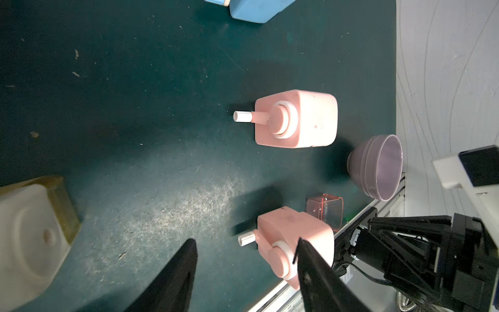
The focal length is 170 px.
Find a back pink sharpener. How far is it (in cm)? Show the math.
Location: (284, 224)
Edge pixels: (271, 267), (313, 216)
Apparent size = sqrt((313 - 271)**2 + (267 - 216)**2) = 66 px
True size ~ 7.7 cm
Distance from the camera = focal length * true size / apparent size = 170 * 7.7 / 66 = 19.8 cm
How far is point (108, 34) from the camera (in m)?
0.142
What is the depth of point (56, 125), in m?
0.130
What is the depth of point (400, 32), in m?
0.448
